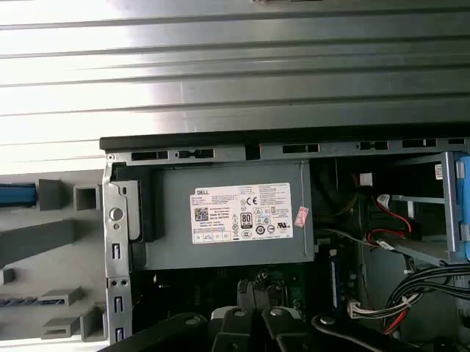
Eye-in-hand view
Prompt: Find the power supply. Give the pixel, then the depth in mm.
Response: (235, 213), 222mm

